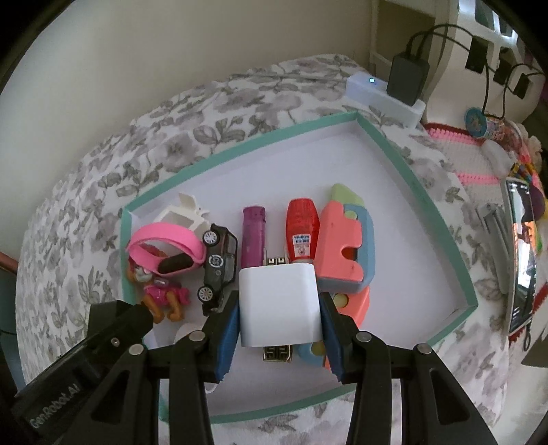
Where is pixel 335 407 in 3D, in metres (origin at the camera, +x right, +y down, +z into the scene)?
(0.047, 0.137, 0.128)

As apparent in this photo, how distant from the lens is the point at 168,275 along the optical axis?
158mm

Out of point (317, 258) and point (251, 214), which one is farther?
point (251, 214)

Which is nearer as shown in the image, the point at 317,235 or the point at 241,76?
the point at 317,235

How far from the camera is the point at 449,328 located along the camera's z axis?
115 mm

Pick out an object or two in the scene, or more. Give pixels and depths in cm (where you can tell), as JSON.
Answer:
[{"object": "tray", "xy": [408, 174], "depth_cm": 16.3}, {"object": "black adapter", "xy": [409, 78]}, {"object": "red bottle", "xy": [301, 229], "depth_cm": 16.2}, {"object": "gold patterned case", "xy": [277, 353], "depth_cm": 13.7}, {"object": "white charger", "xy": [278, 305], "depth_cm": 10.0}, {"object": "black toy car", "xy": [219, 267], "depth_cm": 15.3}]

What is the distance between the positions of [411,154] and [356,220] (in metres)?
0.143

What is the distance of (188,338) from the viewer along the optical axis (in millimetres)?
75

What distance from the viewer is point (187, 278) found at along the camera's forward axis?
18.1 cm

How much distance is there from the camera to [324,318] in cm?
9.9

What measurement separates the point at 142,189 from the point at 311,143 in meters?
0.226

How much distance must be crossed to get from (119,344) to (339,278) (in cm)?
13.5

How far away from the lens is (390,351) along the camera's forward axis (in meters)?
0.069

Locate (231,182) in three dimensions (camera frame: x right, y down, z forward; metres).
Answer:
(-0.049, -0.061, 0.211)

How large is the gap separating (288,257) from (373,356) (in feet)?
0.355

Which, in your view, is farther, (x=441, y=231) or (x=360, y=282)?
(x=441, y=231)

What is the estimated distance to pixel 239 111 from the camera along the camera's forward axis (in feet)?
0.857

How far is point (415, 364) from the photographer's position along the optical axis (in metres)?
0.057
